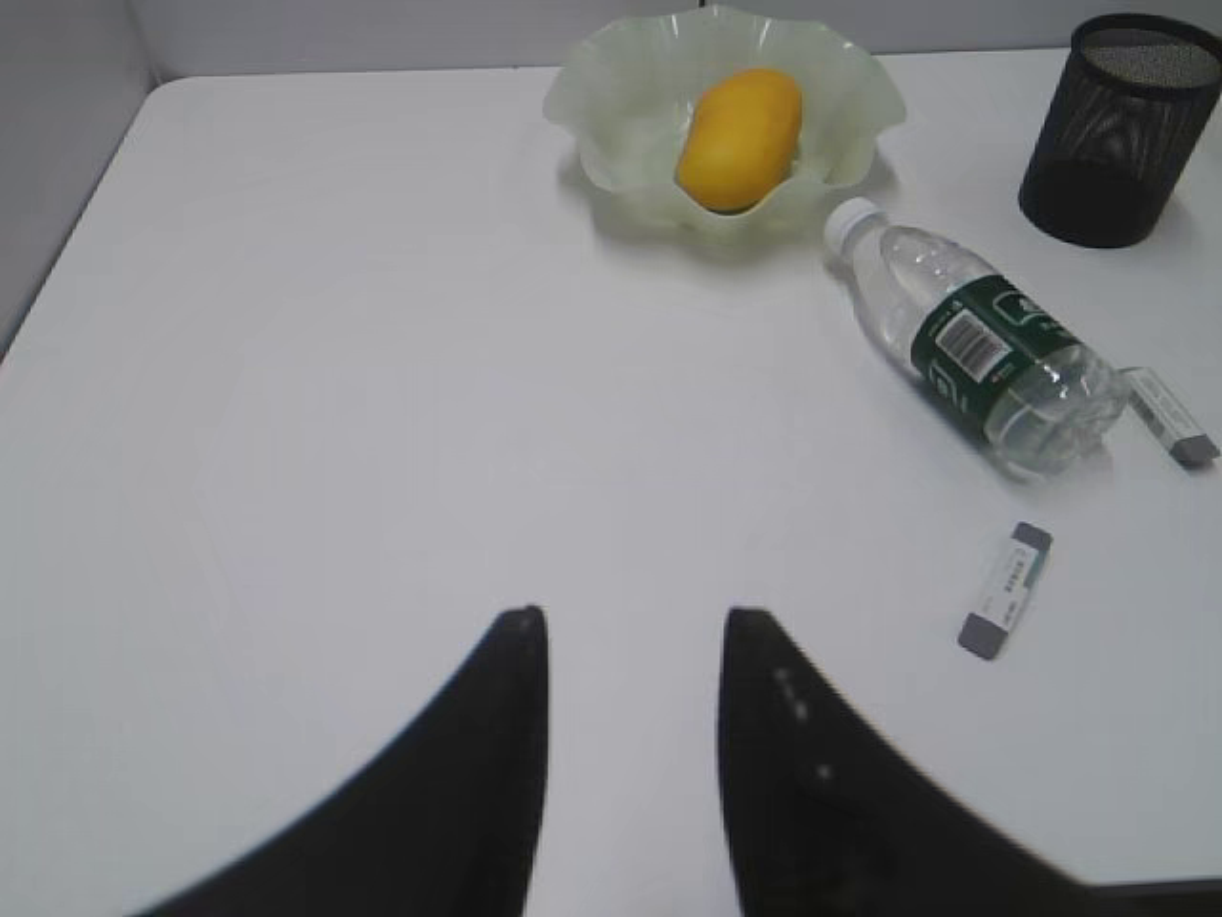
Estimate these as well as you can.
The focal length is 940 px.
[request] If you sort the mango and the bottle located at (1024, 383) by x ascending, which is at index 0, the mango or the bottle located at (1024, 383)?
[reply] the mango
[request] If your gaze crosses the photo side to side and lands on the mango earlier than the bottle located at (1024, 383), which edge is it heading toward, right or left?
[reply] right
[request] Compared with the bottle located at (1024, 383), does the mango have more room between it and the photo's bottom edge?
[reply] yes
